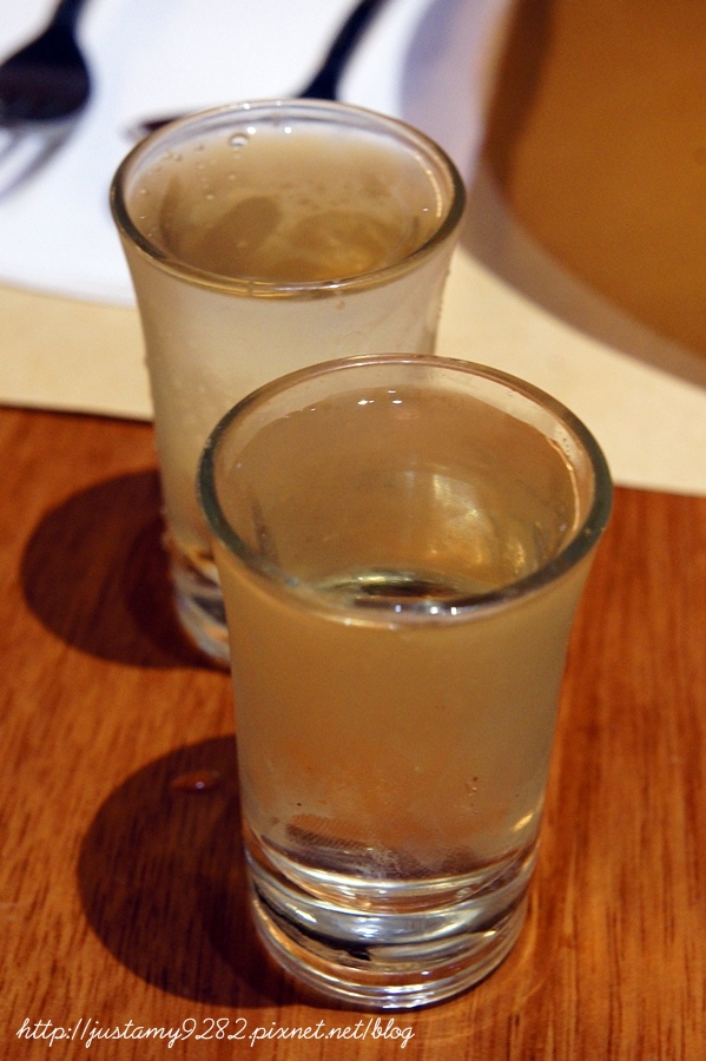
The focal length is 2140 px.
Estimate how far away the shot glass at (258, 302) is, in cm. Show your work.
Opposite edges: (142, 141), (227, 663)
Physical size ≈ 7.9 cm
Size in pixels = √((227 − 142)² + (663 − 141)²) = 529 px
Distance = focal length × physical size / size in pixels = 2140 × 7.9 / 529 = 32.0 cm
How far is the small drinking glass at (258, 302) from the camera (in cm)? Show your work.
Opposite edges: (142, 141), (227, 663)
Physical size ≈ 7.9 cm
Size in pixels = √((227 − 142)² + (663 − 141)²) = 529 px
Distance = focal length × physical size / size in pixels = 2140 × 7.9 / 529 = 32.0 cm
